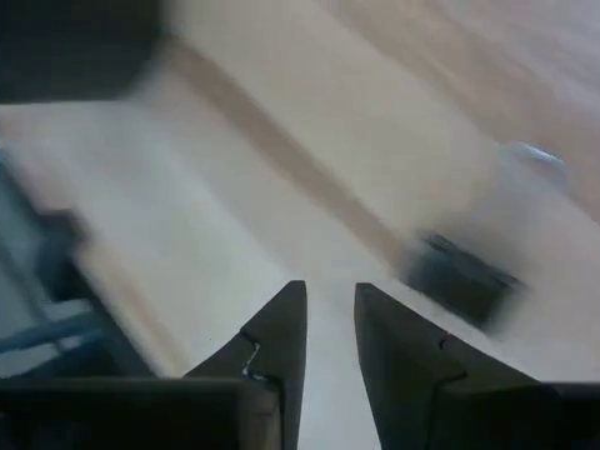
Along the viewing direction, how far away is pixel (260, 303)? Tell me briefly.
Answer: About 17.0 cm.
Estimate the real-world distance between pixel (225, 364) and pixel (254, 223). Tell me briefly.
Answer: About 10.7 cm.
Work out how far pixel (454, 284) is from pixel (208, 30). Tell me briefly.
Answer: Close to 13.6 cm.
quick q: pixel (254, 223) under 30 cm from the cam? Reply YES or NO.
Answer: YES
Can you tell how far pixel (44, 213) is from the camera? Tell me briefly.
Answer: Maybe 23.2 cm.
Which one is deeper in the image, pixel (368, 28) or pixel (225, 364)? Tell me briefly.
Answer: Pixel (368, 28) is the farther one.
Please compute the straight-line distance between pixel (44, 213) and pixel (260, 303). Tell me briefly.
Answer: approx 15.1 cm
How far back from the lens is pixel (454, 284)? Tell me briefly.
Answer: Maybe 13.3 cm.
